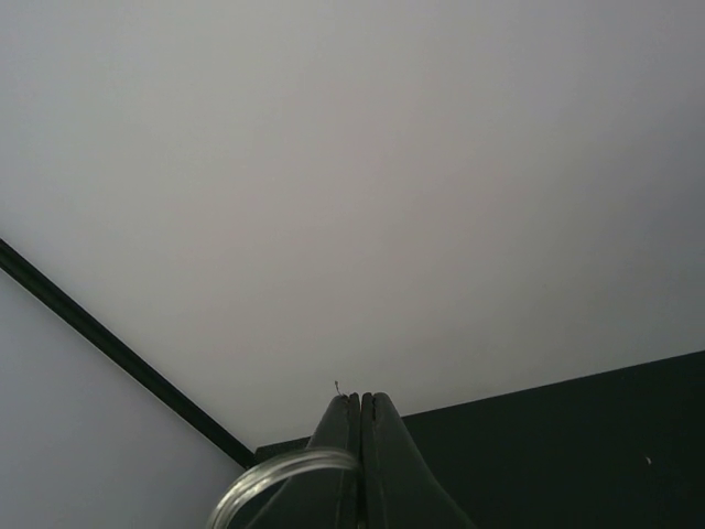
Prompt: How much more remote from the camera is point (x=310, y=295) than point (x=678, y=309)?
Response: about 146 mm

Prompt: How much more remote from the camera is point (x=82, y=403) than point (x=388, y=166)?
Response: about 302 mm

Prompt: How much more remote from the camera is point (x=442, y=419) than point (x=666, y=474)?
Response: about 260 mm

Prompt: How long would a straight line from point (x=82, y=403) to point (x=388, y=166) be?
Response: about 749 mm

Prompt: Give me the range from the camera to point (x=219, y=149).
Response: about 568 mm

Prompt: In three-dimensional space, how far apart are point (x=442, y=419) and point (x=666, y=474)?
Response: about 332 mm

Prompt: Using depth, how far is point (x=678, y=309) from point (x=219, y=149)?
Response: about 627 mm

